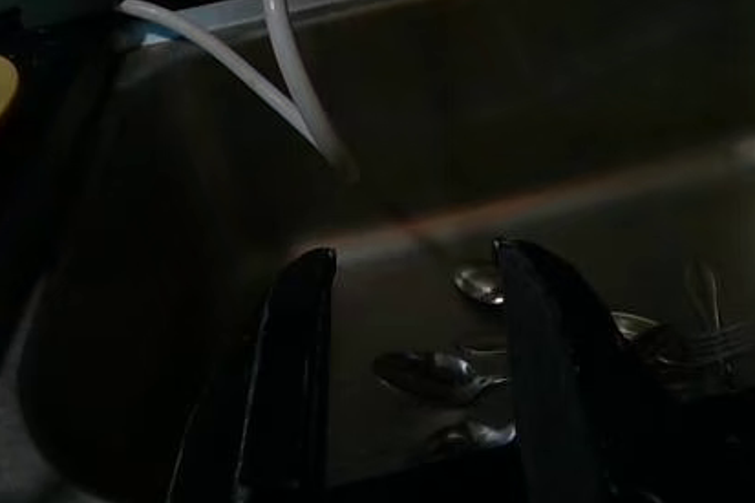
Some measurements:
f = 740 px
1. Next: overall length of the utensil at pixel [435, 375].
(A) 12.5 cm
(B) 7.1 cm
B
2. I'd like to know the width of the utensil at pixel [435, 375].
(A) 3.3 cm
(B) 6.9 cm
A
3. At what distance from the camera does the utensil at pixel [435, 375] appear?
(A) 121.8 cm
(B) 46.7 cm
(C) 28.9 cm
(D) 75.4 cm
B
